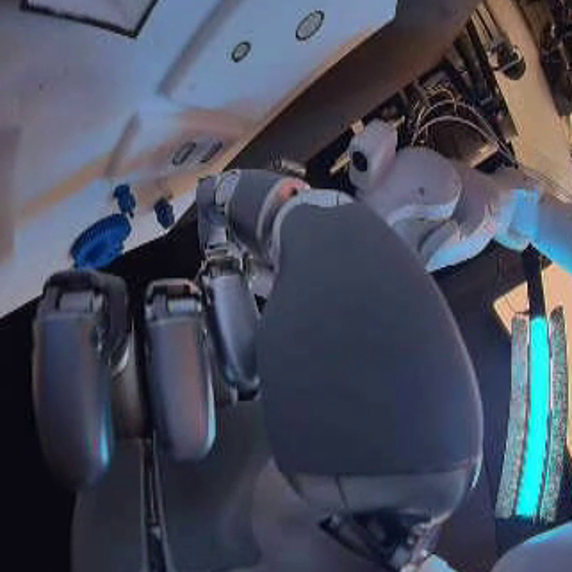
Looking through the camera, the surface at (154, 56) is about 8 cm away.
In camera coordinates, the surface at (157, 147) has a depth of 14 cm.
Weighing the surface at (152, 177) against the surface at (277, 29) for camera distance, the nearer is the surface at (277, 29).
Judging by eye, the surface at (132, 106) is 9 cm from the camera.
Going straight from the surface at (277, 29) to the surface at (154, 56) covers 7 cm.
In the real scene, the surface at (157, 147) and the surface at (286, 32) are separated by 10 cm, point to point.
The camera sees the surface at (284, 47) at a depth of 12 cm.
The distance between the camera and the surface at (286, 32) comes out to 11 cm.
